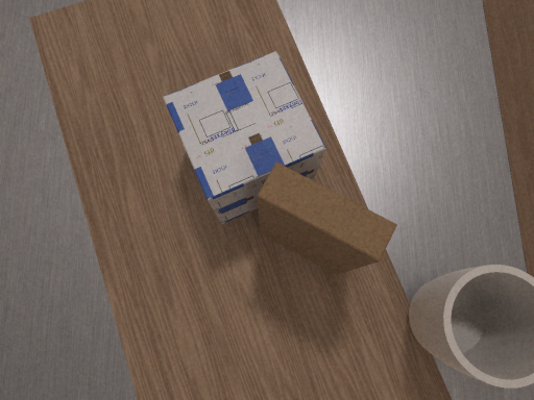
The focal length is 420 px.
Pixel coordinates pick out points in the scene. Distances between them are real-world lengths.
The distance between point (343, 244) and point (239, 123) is 11.2 cm.
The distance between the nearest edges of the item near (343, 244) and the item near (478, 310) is 5.9 cm.
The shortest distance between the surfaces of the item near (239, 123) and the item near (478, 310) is 12.0 cm.
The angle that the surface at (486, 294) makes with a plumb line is 6°.
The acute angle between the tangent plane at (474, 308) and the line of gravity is 89°.
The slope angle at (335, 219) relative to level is 0°.
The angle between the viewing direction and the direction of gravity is 13°.
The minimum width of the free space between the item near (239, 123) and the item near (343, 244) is 0.8 cm.
